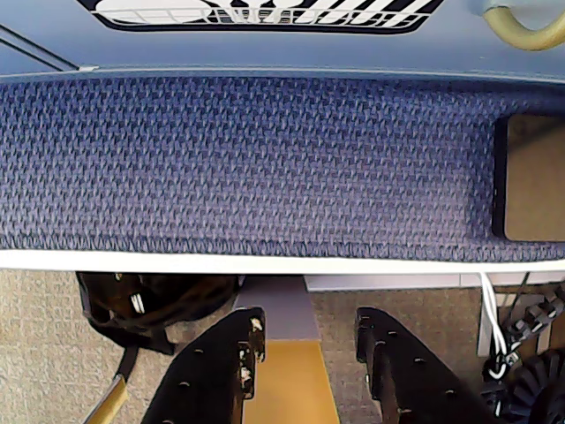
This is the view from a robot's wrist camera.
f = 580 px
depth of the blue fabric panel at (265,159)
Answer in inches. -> 11.9 inches or so.
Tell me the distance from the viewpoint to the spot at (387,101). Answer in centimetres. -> It's roughly 30.4 centimetres from the lens.
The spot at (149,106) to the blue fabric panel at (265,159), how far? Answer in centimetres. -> 6.6 centimetres or so.
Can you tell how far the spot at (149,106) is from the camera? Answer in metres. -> Roughly 0.298 metres from the viewpoint.
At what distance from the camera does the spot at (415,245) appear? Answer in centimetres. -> The depth is 31.2 centimetres.
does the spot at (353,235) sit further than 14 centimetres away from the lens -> Yes
